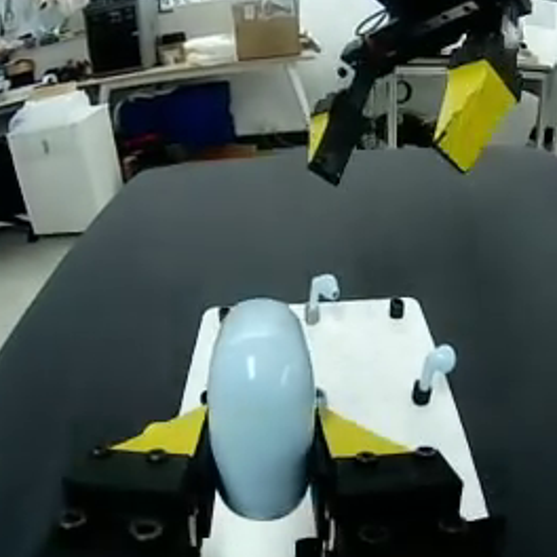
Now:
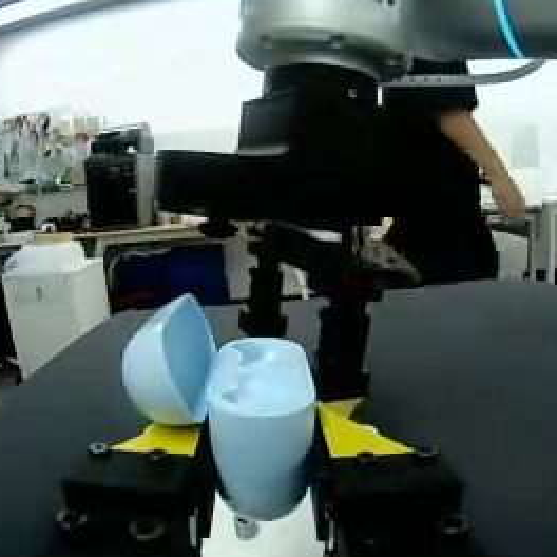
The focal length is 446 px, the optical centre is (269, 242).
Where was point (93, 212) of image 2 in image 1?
[95, 58]
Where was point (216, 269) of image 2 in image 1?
[222, 106]
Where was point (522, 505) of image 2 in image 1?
[542, 389]
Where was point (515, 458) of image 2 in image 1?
[537, 343]
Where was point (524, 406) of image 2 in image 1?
[544, 290]
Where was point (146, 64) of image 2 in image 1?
out of view
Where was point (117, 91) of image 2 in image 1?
out of view
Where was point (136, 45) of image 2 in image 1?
out of view
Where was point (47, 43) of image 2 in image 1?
out of view
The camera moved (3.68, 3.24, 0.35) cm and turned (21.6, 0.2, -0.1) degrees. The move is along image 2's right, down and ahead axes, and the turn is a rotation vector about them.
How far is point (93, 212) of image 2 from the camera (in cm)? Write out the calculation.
Match in image 1: (95, 58)
Lens distortion: too large to triangulate
Depth by eye ≈ 256.8 cm
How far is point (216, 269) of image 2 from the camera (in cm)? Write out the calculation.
Match in image 1: (222, 106)
Lens distortion: small
Without the rotation = (222, 106) rotated by (-21.6, -0.2, 0.1) degrees = (222, 278)
Disparity in y = 278 - 269 = 9 px, too small to triangulate
Depth by eye ≈ 287.5 cm
